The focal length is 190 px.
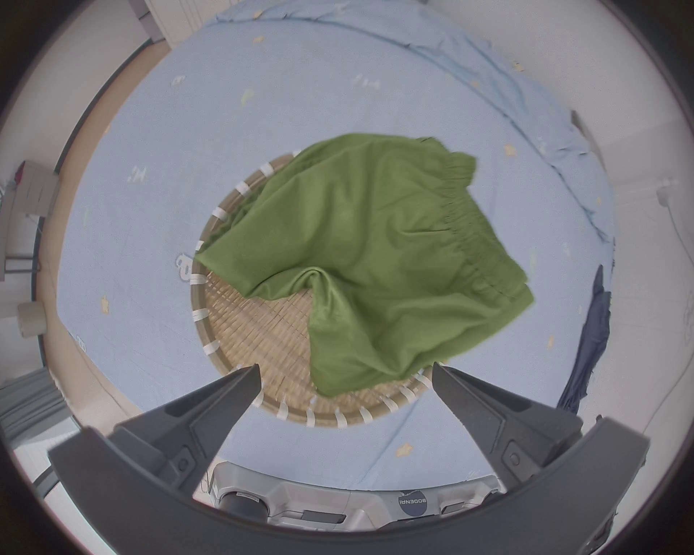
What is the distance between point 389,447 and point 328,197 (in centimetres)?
38.4

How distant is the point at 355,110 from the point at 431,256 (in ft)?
0.839

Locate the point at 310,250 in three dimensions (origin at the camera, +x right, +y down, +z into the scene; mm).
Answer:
(-32, -24, 164)

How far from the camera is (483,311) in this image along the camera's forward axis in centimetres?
14.7

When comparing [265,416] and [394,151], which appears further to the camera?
[265,416]

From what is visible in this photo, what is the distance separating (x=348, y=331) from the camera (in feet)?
0.482

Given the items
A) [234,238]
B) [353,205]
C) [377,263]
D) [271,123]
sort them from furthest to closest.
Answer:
[271,123]
[377,263]
[353,205]
[234,238]

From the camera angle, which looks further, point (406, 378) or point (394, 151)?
point (406, 378)

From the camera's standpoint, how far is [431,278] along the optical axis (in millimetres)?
176

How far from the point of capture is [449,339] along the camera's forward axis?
16.2 cm

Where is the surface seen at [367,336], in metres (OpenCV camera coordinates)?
(0.018, 0.048, 0.149)

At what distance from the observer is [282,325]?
0.196 metres

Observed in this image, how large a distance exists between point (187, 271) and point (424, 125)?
423 millimetres

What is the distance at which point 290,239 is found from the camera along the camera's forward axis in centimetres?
14.7

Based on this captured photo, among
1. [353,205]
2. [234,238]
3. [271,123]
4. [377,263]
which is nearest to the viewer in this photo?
[234,238]

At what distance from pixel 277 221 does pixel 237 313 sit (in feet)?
0.320

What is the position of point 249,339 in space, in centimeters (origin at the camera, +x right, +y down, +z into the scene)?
(-9.6, 6.1, 16.6)

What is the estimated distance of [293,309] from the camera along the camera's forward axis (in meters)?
0.210

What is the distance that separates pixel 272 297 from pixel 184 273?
6.36 inches

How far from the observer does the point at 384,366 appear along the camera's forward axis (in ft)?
0.490

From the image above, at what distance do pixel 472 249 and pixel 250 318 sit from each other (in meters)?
0.229

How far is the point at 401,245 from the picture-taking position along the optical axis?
0.581 ft

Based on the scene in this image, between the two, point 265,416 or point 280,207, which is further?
point 265,416
